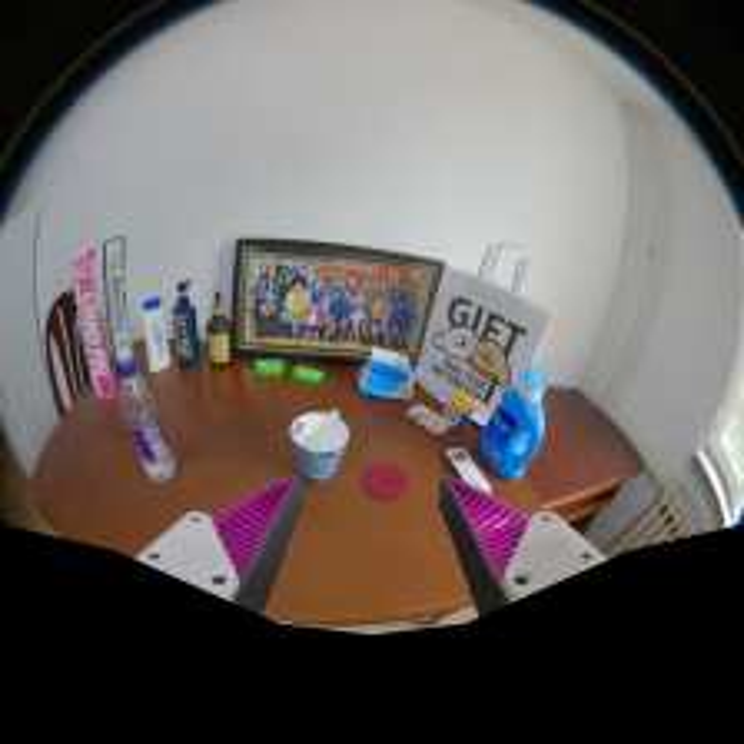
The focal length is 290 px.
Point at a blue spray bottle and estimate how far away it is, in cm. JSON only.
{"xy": [516, 433], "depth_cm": 53.8}
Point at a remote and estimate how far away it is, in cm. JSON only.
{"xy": [463, 463], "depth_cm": 56.8}
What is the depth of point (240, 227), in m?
0.701
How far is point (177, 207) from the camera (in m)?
0.609
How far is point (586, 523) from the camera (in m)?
0.951
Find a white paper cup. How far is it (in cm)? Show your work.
Pixel: (320, 440)
Endpoints: (318, 413), (318, 483)
Size in pixels = 483 − 413 = 70 px
True size ≈ 12.2 cm
Depth = focal length × true size ÷ size in pixels = 290 × 12.2 ÷ 70 = 50.5 cm
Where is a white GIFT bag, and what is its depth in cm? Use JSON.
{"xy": [483, 337], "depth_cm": 66.3}
